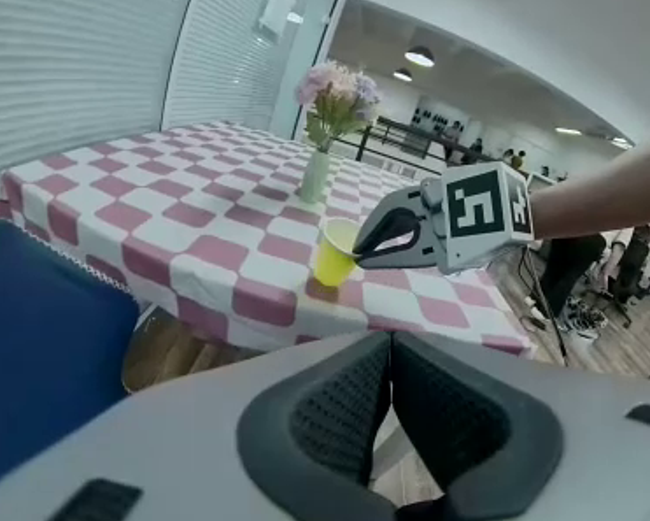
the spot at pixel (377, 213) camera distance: 0.3 meters.
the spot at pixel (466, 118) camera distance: 3.5 meters.
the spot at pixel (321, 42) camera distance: 2.2 meters.
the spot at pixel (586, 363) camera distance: 1.3 meters.
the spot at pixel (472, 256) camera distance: 0.2 meters.
